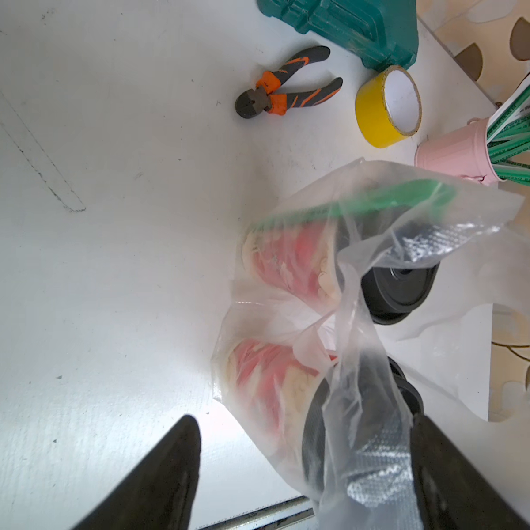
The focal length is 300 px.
Q: Does the pliers seen at column 256, row 100 lie closer than 200 millimeters to the tips of the claw?
A: Nope
Q: Does the tape seen at column 397, row 104 lie closer than 330 millimeters to the tips of the claw?
A: Nope
